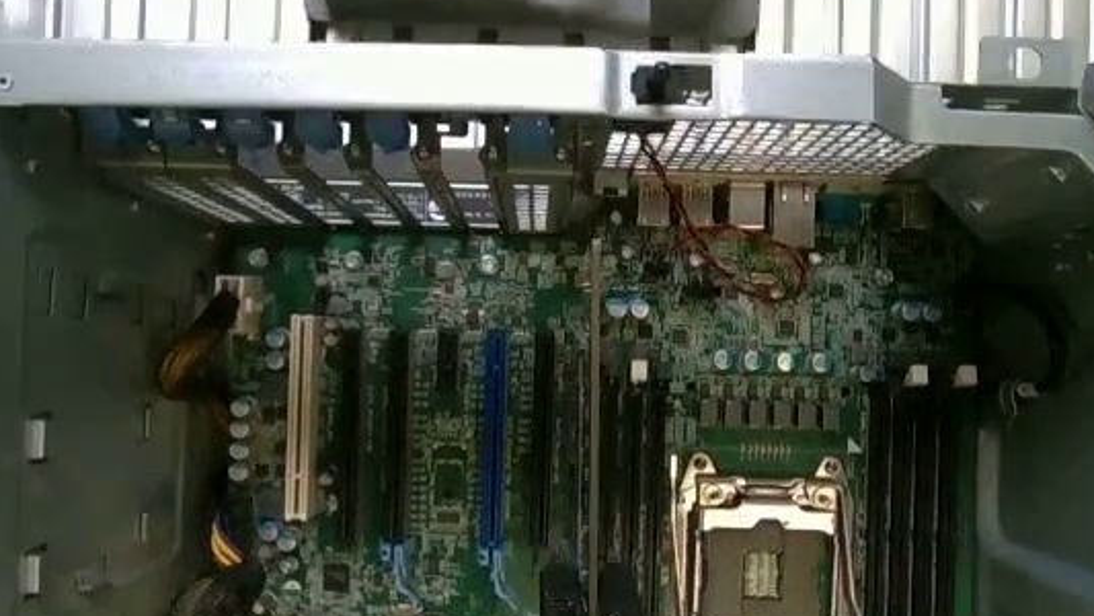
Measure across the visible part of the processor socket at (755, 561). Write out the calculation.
Real size ≈ 6.5 cm
Edge pixels: (686, 561), (838, 561)
Apparent size = 838 - 686 = 152 px
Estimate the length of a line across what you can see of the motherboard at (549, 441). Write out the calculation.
Real size ≈ 27.5 cm
Edge pixels: (225, 457), (869, 426)
Apparent size = sqrt((869 - 225)^2 + (457 - 426)^2) = 645 px
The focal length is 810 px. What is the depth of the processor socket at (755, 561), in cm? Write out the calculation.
Depth = focal length * real size / apparent size = 810 * 6.5 / 152 = 34.6 cm
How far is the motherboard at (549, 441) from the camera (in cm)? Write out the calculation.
Depth = focal length * real size / apparent size = 810 * 27.5 / 645 = 34.5 cm
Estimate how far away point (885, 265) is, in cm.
34.7
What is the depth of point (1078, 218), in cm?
24.6
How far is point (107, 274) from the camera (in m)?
0.262
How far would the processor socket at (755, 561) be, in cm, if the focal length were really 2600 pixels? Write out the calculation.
Depth = focal length * real size / apparent size = 2600 * 6.5 / 152 = 111.2 cm
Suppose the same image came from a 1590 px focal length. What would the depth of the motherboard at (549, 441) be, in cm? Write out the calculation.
Depth = focal length * real size / apparent size = 1590 * 27.5 / 645 = 67.8 cm
